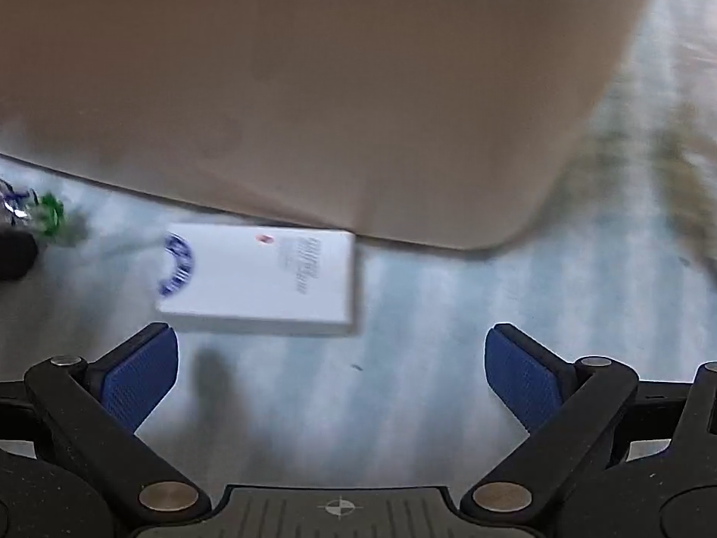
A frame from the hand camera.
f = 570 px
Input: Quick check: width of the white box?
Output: 1.3 in.
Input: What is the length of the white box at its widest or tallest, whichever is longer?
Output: 2.4 in.
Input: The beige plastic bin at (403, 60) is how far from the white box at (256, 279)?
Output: 3.5 in.
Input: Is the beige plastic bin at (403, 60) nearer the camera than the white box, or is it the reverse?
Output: The beige plastic bin.
